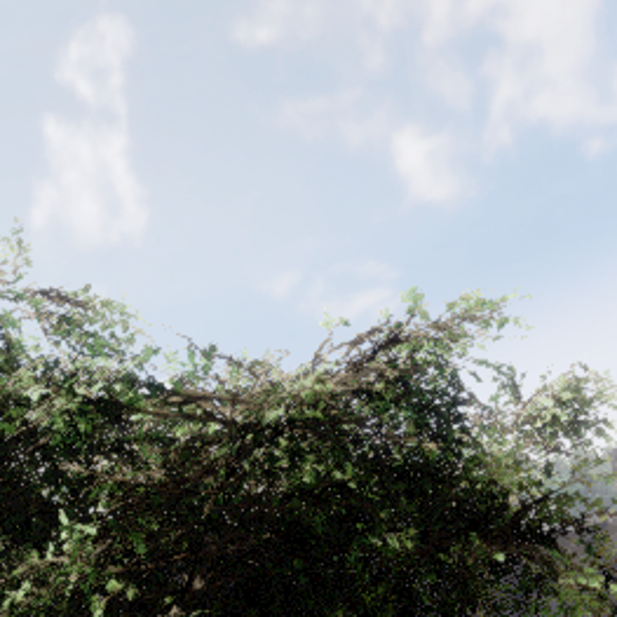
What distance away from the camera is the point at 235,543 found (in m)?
5.39

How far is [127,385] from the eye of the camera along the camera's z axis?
485cm

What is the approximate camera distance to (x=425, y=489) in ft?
22.6

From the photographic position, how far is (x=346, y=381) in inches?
195
